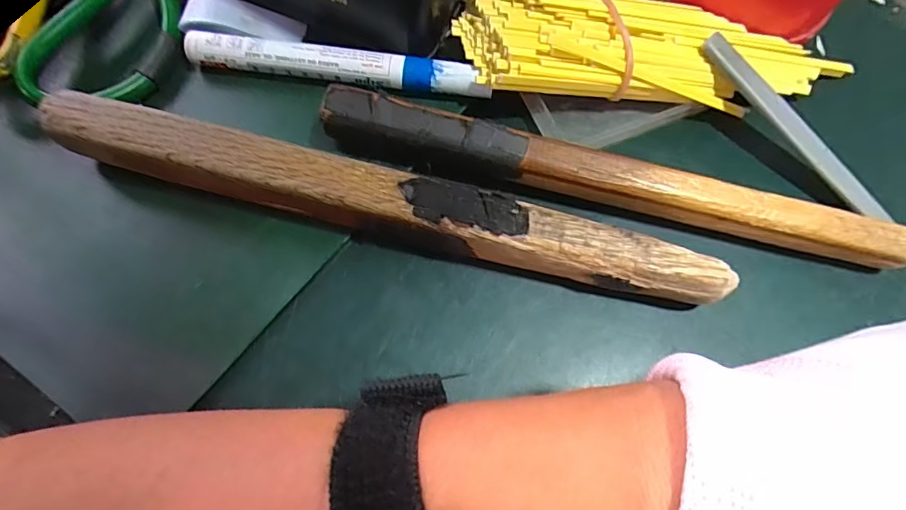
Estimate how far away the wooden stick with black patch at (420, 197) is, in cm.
20.3
